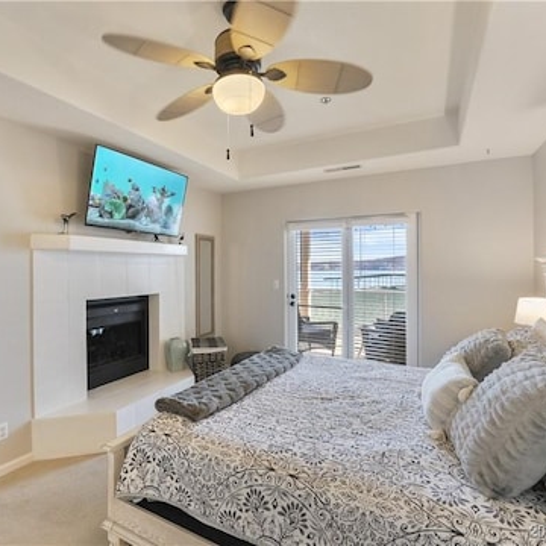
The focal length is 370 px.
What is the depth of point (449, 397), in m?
1.600
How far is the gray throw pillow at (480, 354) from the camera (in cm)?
197.4
